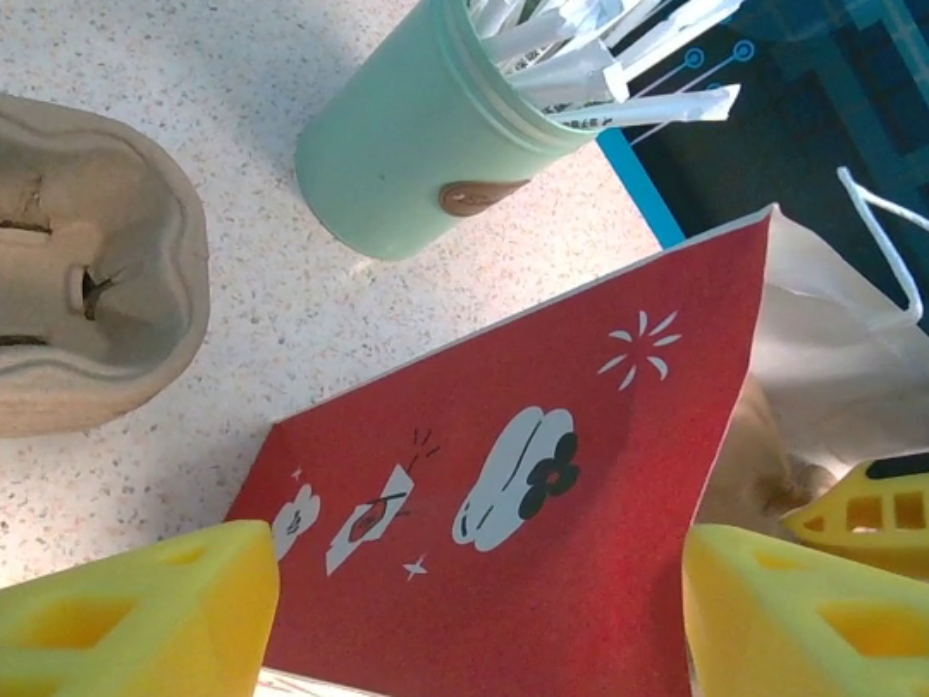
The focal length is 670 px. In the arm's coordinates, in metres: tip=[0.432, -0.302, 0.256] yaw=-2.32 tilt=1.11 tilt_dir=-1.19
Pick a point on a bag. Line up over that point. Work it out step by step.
Bag: at (480, 513)
Where the gripper would land: (84, 611)
Error right in the picture ≈ 0.024 m
Error up in the picture ≈ 0.013 m
Picture right, in the arm's axes = (cos(yaw), sin(yaw)) = (cos(-2.32), sin(-2.32)) = (-0.681, -0.732)
Picture up, in the arm's axes = (-sin(yaw), cos(yaw)) = (0.732, -0.681)
Move = error right × picture right + error up × picture up = 0.024 × (-0.681, -0.732) + 0.013 × (0.732, -0.681) = (-0.007, -0.026) m
New position = tip + move = (0.432, -0.302) + (-0.007, -0.026) = (0.425, -0.328) m
Length of the move = √((-0.007)² + (-0.026)²) = 0.027 m
Lined up to begin with (within 0.02 m)? 0.027 ≥ 0.02, so no
